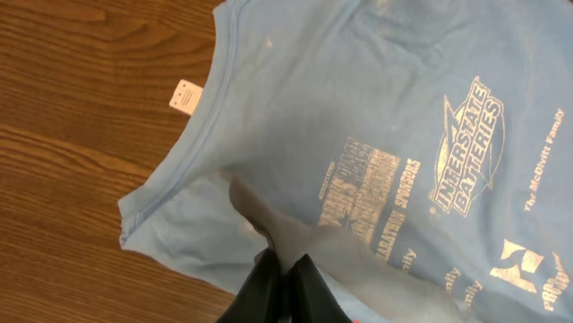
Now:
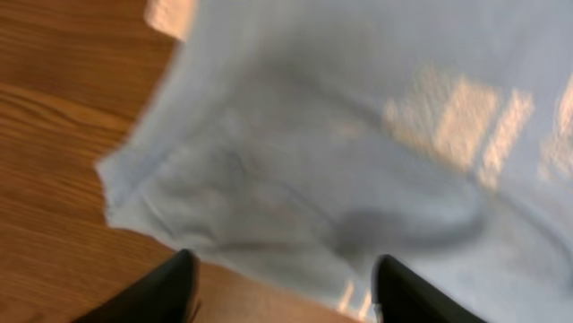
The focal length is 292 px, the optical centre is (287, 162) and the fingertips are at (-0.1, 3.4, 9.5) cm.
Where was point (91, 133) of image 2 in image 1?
[114, 175]
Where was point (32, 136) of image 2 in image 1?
[67, 178]
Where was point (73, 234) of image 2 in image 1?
[84, 257]
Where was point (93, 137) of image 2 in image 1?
[115, 179]
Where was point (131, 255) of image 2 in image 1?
[131, 275]
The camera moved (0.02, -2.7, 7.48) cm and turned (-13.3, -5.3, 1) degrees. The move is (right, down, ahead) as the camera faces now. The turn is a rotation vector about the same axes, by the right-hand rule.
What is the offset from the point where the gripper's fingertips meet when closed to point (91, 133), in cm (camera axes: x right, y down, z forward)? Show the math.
In image 1: (114, 175)
Lens distortion: small
Without the rotation = (114, 175) rotated by (13.3, 5.3, -1) degrees = (146, 110)
Disparity in x = 146 − 91 = 55 px
Pixels from centre = 146 − 287 = -141 px
Depth = (focal length × move right − pixels from centre × move ahead) / disparity = (292 × 0.02 − (-141) × 7.48) / 55 = (5.84 − (-1054.68)) / 55 = 1060.52 / 55 = 19.3 cm
Right of the camera = (x − centre x) × depth / focal length = (91 − 287) × 19.3 / 292 = -13.0 cm
Down from the camera = (y − centre y) × depth / focal length = (133 − 162) × 19.3 / 292 = -1.9 cm
From the fingertips = (right, down, depth) − fingertips = (-13.0, -1.9, 19.3) − (-0.1, 3.4, 9.5) = (-12.9, -5.3, 9.8) cm
Would closing now pinch that exact spot? no
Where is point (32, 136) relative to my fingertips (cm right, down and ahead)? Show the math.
In image 1: (67, 178)
Lens distortion: small
Without the rotation = (67, 178) rotated by (13.3, 5.3, -1) degrees = (104, 114)
Disparity in x = 104 − 32 = 72 px
Pixels from centre = 104 − 287 = -183 px
Depth = (focal length × move right − pixels from centre × move ahead) / disparity = (292 × 0.02 − (-183) × 7.48) / 72 = (5.84 − (-1368.84)) / 72 = 1374.68 / 72 = 19.1 cm
Right of the camera ≈ -16.9 cm
Down from the camera ≈ -1.7 cm
From the fingertips = (right, down, depth) − fingertips = (-16.9, -1.7, 19.1) − (-0.1, 3.4, 9.5) = (-16.8, -5.1, 9.6) cm
Would closing now pinch that exact spot? no
